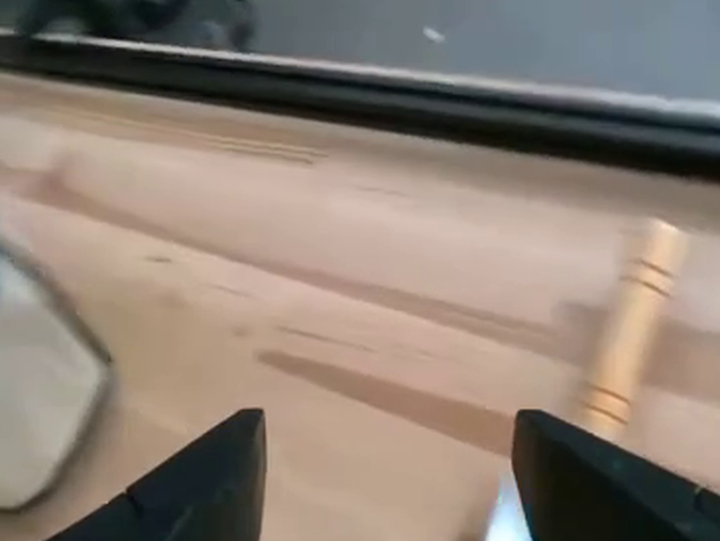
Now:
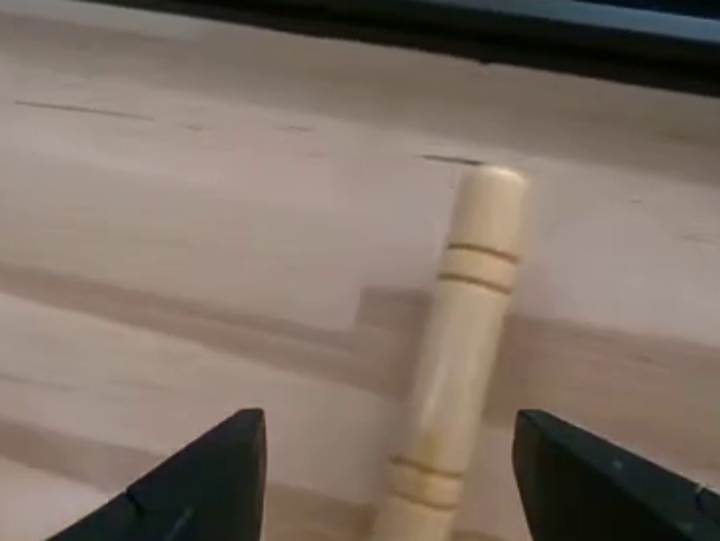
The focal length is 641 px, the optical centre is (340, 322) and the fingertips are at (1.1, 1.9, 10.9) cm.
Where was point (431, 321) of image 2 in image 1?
[612, 310]
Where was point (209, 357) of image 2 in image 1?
[460, 336]
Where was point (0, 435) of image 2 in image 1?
[314, 371]
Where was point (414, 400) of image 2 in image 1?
[597, 363]
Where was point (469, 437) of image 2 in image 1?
[636, 380]
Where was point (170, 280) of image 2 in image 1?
[437, 290]
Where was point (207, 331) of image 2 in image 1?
[460, 320]
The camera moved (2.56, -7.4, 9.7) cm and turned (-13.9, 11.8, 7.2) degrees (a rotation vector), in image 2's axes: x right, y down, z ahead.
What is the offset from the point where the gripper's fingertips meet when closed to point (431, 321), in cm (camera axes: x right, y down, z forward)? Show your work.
Match in image 1: (612, 310)
Lens distortion: small
Corrected for the turn = (612, 310) rotated by (13.9, -11.8, -7.2) degrees = (461, 131)
Shift in y = 131 - 321 = -190 px
Pixels from centre = 131 - 322 = -191 px
Depth = (focal length * move down - pixels from centre * move ahead) / shift = (641 * (-7.4) - (-191) * 9.7) / (-190) = (-4743.4 - (-1852.7)) / (-190) = -2890.7 / (-190) = 15.2 cm
Right of the camera = (x - centre x) * depth / focal length = (431 - 340) * 15.2 / 641 = 2.2 cm
Down from the camera = (y - centre y) * depth / focal length = (321 - 322) * 15.2 / 641 = 0.0 cm
Offset = (right, down, depth) - fingertips = (2.2, 0.0, 15.2) - (1.1, 1.9, 10.9) = (1.1, -1.9, 4.3) cm
If I closed now, would that point be between the fingertips? no
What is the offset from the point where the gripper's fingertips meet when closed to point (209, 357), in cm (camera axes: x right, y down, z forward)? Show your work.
Match in image 1: (460, 336)
Lens distortion: small
Corrected for the turn = (460, 336) rotated by (13.9, -11.8, -7.2) degrees = (319, 172)
Shift in y = 172 - 357 = -185 px
Pixels from centre = 172 - 322 = -150 px
Depth = (focal length * move down - pixels from centre * move ahead) / shift = (641 * (-7.4) - (-150) * 9.7) / (-185) = (-4743.4 - (-1455)) / (-185) = -3288.4 / (-185) = 17.8 cm
Right of the camera = (x - centre x) * depth / focal length = (209 - 340) * 17.8 / 641 = -3.6 cm
Down from the camera = (y - centre y) * depth / focal length = (357 - 322) * 17.8 / 641 = 1.0 cm
Offset = (right, down, depth) - fingertips = (-3.6, 1.0, 17.8) - (1.1, 1.9, 10.9) = (-4.7, -0.9, 6.9) cm
If I closed now, would that point be between the fingertips? no
